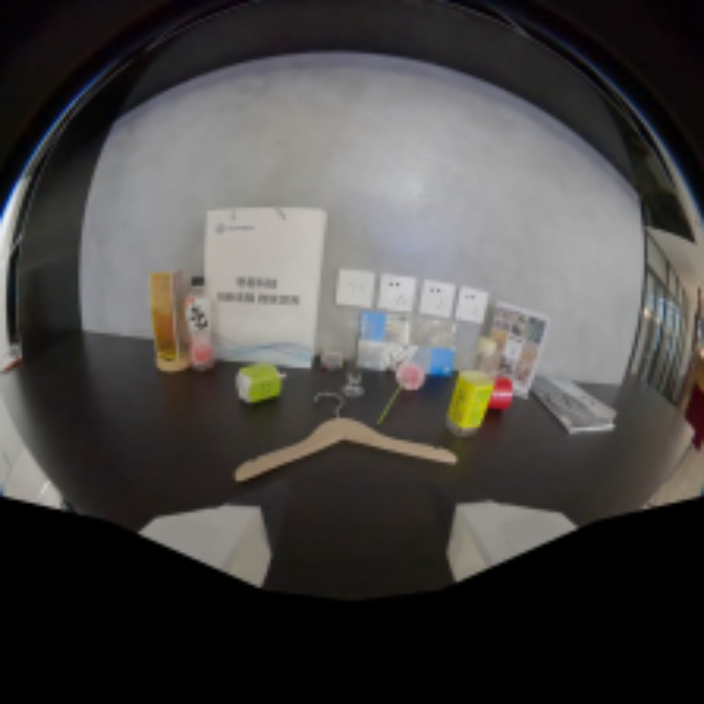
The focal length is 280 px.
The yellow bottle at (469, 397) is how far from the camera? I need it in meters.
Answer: Somewhere near 0.405 meters.
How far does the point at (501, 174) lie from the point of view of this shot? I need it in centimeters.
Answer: I'd say 52.8 centimeters.
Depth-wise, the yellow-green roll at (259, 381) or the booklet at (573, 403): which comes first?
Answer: Should be the yellow-green roll.
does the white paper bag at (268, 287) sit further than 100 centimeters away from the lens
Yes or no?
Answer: No
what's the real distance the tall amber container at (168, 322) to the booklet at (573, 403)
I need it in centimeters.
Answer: Approximately 102.9 centimeters.
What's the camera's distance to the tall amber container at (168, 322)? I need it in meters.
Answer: The camera is 0.499 meters from the tall amber container at (168, 322).
